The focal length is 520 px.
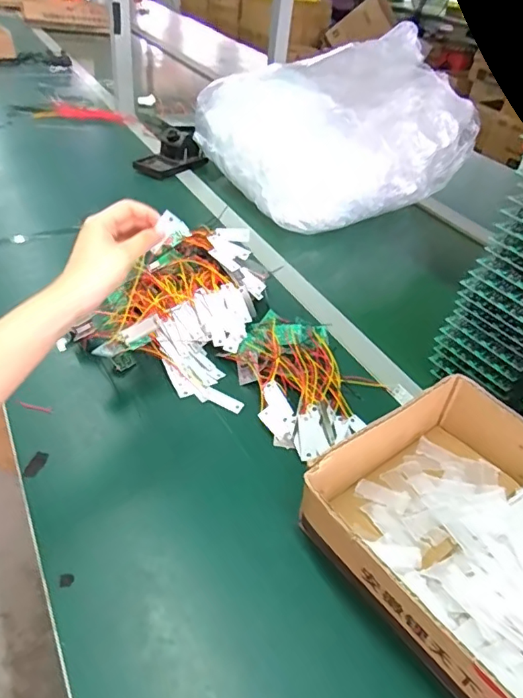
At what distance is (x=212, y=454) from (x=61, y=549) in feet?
0.541

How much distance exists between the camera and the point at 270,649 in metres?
0.386

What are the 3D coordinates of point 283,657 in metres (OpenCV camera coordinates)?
(0.016, 0.229, 0.384)

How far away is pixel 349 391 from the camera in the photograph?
596 millimetres

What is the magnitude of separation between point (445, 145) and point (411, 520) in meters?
0.698

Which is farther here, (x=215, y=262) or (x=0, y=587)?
(x=0, y=587)

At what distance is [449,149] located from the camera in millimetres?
932

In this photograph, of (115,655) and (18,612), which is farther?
(18,612)

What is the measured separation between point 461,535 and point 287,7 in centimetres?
145.3

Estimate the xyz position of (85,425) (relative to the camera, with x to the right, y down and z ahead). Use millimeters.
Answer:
(-189, 82, 556)

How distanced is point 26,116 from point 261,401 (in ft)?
3.538

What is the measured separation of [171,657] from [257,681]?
6.3cm

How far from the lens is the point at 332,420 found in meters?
0.552

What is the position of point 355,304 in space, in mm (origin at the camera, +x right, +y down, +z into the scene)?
(195, -92, 1068)

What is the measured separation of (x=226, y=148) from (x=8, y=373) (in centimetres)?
67.3

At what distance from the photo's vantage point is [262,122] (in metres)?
0.849

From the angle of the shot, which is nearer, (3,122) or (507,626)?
(507,626)

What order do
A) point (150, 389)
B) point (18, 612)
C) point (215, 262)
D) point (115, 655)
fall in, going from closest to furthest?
point (115, 655)
point (150, 389)
point (215, 262)
point (18, 612)

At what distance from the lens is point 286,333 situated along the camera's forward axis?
23.95 inches

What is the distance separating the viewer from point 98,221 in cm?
46.7

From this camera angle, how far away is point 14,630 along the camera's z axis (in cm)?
105.3

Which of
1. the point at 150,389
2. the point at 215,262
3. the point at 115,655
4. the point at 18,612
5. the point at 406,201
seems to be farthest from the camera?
the point at 18,612

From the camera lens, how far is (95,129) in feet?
4.080
